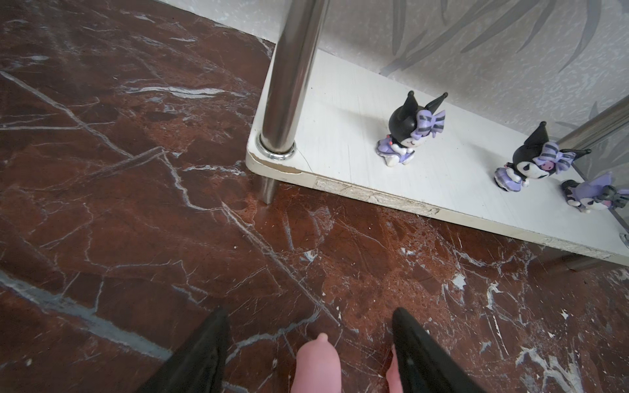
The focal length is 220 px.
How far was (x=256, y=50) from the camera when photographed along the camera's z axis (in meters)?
0.36

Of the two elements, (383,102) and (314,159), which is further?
(383,102)

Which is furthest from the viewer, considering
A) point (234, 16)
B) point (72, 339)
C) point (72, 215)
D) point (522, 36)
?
point (522, 36)

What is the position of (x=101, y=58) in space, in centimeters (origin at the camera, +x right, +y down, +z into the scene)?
(-23.6, -14.2, 24.4)

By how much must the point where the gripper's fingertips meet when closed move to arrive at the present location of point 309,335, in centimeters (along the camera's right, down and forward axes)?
(-0.3, 4.9, 7.4)

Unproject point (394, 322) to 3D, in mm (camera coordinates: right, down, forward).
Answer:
(34, 50, 92)

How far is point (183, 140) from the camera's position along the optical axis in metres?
0.22

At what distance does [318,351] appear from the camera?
14.3cm

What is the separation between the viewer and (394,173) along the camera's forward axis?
0.20 metres

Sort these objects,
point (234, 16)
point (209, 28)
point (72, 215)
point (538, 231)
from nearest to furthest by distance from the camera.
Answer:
point (72, 215) → point (538, 231) → point (209, 28) → point (234, 16)

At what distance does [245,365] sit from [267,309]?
34mm

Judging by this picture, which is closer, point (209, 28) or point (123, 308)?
point (123, 308)

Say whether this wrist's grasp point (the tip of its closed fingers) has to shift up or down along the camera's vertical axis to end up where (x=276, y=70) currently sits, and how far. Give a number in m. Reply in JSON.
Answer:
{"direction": "up", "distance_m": 0.115}

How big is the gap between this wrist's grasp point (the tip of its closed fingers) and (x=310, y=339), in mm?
89

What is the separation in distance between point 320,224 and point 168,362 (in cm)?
16.6

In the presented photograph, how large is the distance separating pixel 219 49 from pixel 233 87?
8.5 cm

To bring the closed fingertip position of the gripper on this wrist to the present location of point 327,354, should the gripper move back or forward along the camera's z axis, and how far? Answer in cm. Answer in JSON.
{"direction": "forward", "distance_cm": 5.0}

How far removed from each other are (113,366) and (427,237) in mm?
287

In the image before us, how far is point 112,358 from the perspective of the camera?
129mm

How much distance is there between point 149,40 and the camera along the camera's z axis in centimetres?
28.7

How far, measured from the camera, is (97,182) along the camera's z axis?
0.579 ft

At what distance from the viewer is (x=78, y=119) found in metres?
0.20

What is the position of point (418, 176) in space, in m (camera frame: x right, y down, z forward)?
(0.099, -0.017, 0.208)

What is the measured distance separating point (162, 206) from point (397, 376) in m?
0.22

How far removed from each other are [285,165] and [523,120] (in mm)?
712

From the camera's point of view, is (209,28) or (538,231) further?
(209,28)

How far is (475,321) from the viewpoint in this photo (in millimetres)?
223
